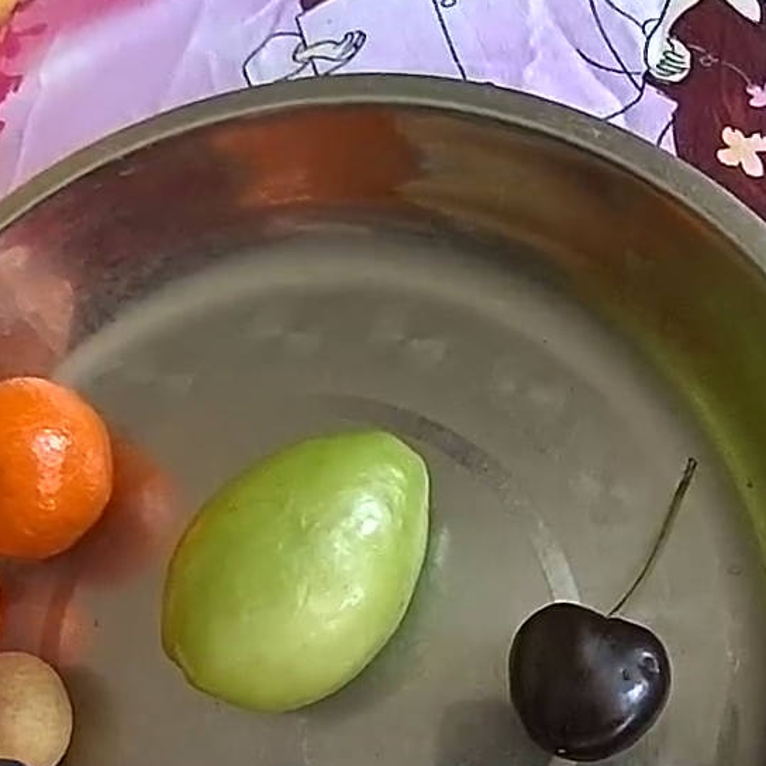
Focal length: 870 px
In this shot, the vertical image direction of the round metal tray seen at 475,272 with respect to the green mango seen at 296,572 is up.
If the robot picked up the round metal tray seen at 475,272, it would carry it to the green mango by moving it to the left in the frame.
